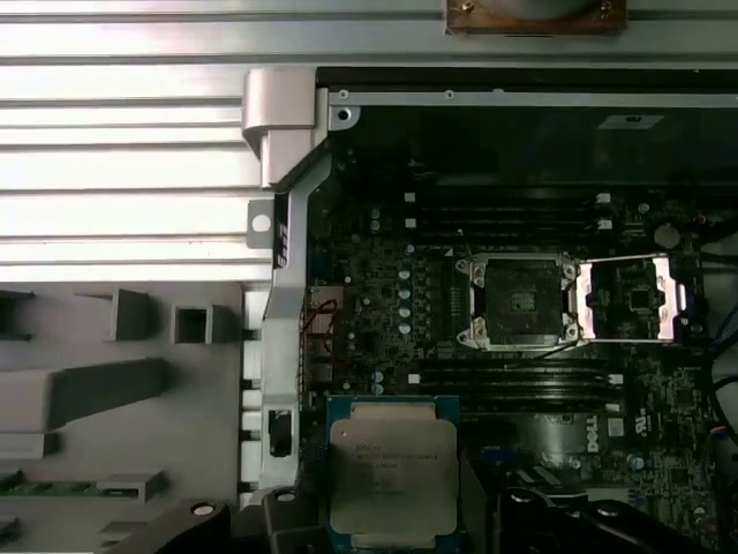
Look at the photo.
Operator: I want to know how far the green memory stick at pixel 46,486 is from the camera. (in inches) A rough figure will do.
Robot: 13
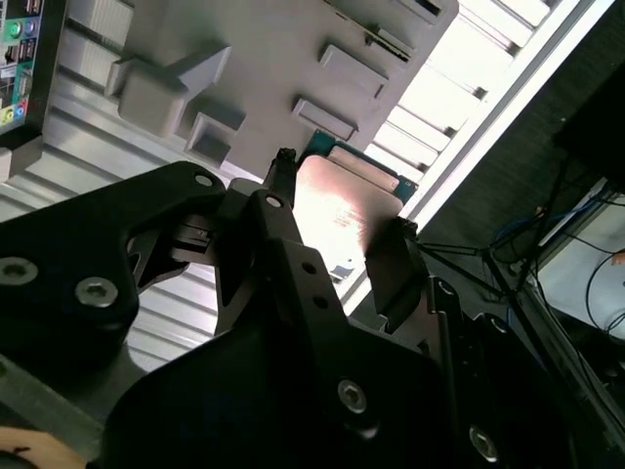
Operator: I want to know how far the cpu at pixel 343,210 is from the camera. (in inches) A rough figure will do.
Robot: 6
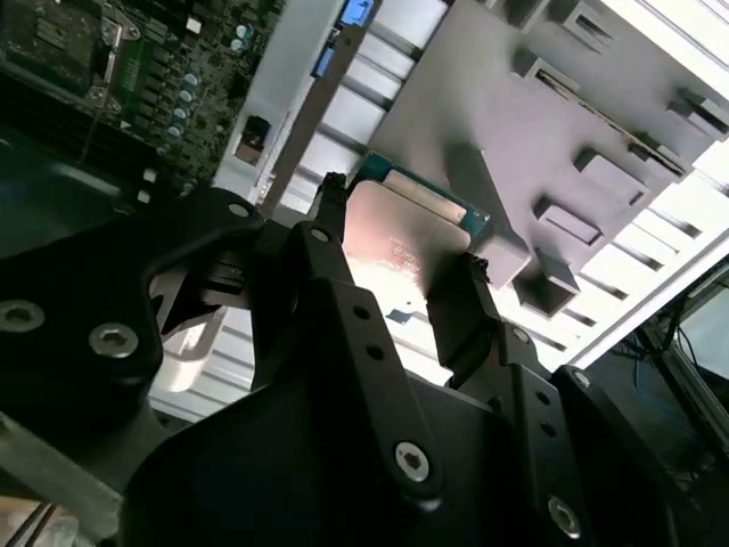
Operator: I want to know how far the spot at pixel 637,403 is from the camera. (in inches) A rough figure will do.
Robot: 66
